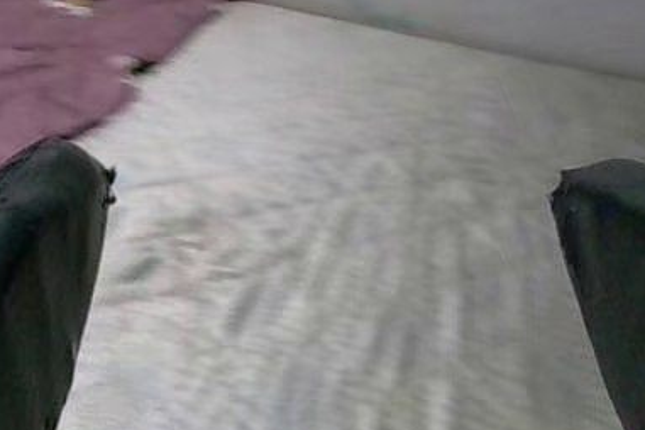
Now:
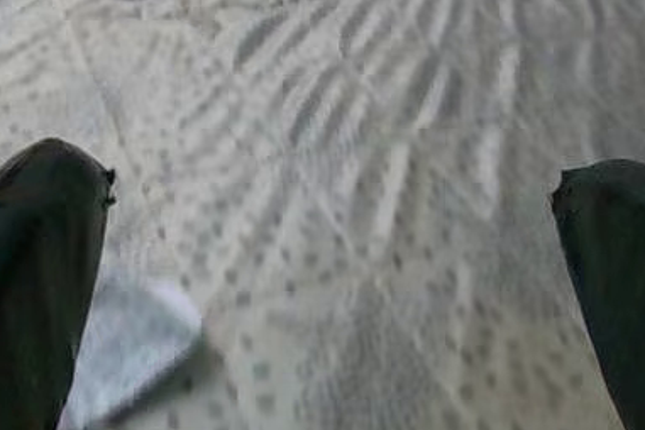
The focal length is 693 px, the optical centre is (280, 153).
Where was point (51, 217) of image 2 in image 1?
on the gripper
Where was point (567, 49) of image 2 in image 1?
[500, 285]
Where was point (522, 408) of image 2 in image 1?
out of view
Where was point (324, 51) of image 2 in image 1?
[299, 316]
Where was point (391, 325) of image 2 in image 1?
out of view
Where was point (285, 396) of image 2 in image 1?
out of view
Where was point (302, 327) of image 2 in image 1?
out of view
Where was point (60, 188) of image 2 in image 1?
on the gripper
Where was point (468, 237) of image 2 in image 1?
out of view
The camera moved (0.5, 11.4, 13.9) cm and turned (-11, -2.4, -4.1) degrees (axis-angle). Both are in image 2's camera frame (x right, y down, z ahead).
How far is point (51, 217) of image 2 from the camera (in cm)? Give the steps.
Same point in image 1: it moves with the camera, so can't triangulate
Depth: about 7.7 cm
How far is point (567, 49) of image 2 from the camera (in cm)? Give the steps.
Same point in image 1: (500, 285)
Lens distortion: small
Without the rotation = (500, 285) rotated by (11, 2.4, 4.1) degrees = (522, 168)
Parallax in y = 168 - 49 = 119 px
Pixels from centre = 168 - 153 = 15 px
Depth = (focal length * move down - pixels from centre * move ahead) / parallax = (693 * 11.4 - 15 * 13.9) / 119 = (7900.2 - 208.5) / 119 = 7691.7 / 119 = 64.6 cm
